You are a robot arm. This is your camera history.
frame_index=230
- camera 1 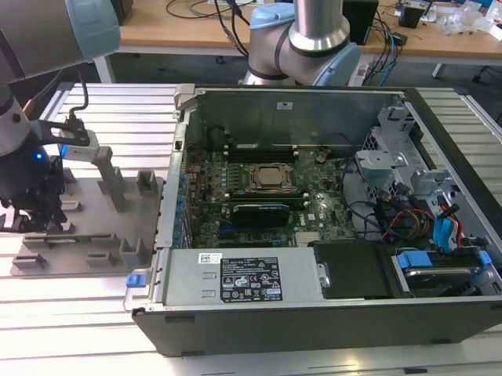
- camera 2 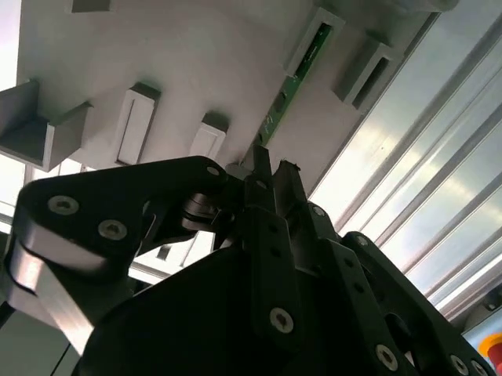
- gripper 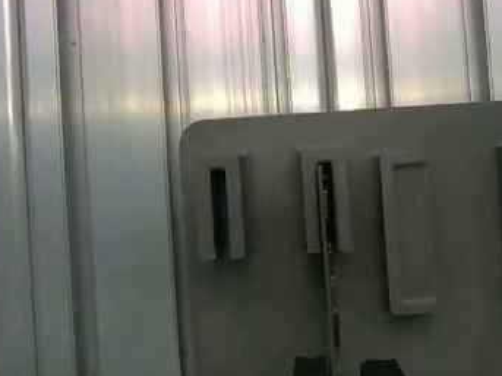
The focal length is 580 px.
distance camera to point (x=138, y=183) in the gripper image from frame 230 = 0.23 m
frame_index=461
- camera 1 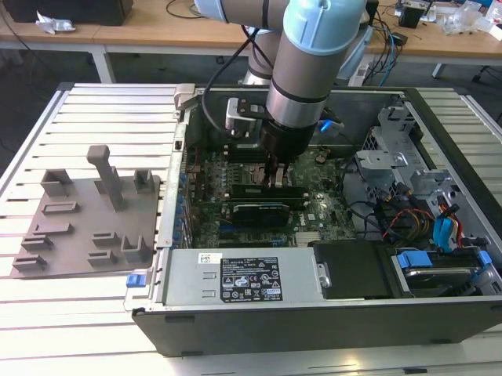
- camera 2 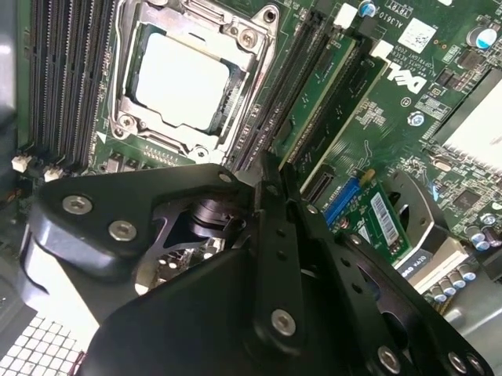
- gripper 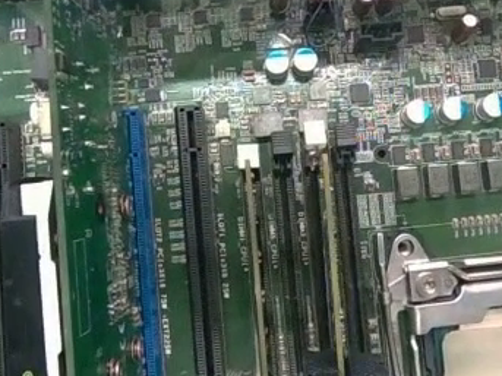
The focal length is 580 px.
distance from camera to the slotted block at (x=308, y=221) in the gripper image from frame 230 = 0.21 m
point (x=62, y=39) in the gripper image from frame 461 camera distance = 0.13 m
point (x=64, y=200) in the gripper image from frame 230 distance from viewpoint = 0.23 m
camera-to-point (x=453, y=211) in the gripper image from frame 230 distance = 0.21 m
